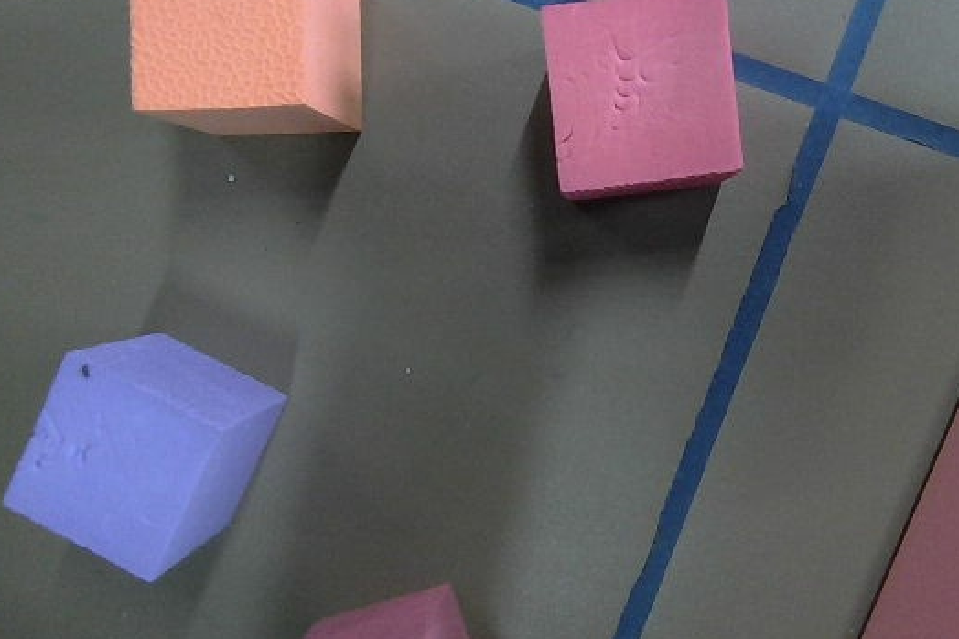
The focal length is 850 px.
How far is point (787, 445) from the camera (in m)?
0.329
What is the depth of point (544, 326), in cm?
33.5
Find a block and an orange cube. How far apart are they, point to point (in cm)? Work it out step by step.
Block: pixel (150, 434), depth: about 28.8 cm
Orange cube: pixel (244, 13), depth: about 28.1 cm
Difference across the image: about 14.5 cm
Depth difference = 28.8 - 28.1 = 0.7 cm
Straight-line distance = sqrt(difference across the image^2 + depth difference^2) = sqrt(14.5^2 + 0.7^2) = 14.5 cm
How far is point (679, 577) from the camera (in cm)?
33.4
